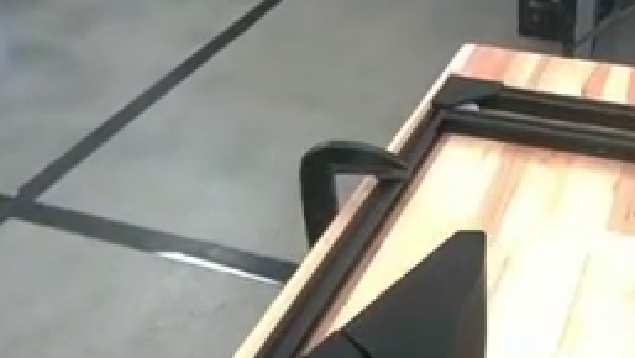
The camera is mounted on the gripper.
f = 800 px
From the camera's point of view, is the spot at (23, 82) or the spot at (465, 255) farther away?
the spot at (23, 82)
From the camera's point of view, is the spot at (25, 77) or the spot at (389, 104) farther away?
the spot at (25, 77)
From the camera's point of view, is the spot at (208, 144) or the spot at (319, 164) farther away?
the spot at (208, 144)
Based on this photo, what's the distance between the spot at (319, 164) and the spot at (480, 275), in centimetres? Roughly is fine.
65 cm
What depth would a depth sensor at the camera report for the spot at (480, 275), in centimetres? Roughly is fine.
9 cm
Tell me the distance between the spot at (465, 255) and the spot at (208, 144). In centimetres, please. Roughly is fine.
238 cm
